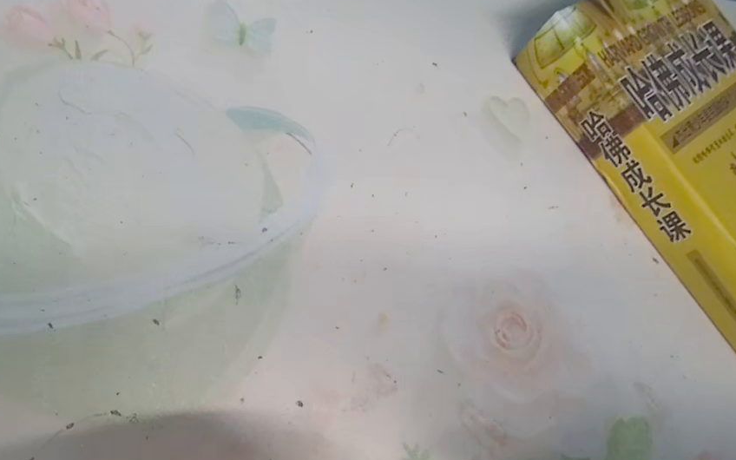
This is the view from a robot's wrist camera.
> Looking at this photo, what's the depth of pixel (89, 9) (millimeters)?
337 mm
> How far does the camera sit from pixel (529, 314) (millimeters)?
397 mm
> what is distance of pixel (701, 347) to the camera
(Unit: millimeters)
462 mm
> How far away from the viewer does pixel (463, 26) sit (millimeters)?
495 mm
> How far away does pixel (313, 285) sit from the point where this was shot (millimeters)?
326 mm
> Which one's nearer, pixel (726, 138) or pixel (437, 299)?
pixel (437, 299)
